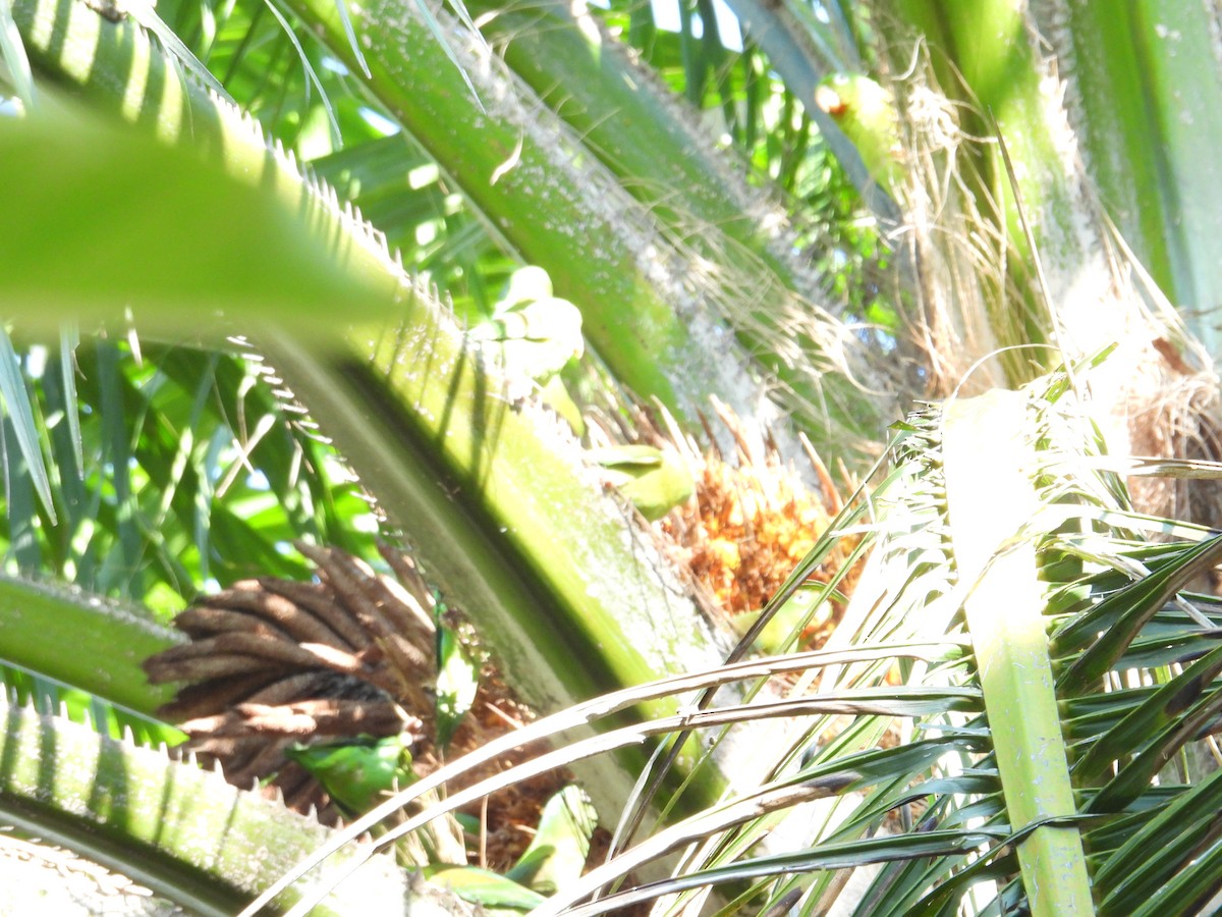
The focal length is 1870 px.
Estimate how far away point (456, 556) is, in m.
1.786
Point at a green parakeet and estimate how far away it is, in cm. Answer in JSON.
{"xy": [356, 768], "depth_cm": 191.0}
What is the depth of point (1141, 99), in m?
2.083
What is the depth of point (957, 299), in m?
2.120
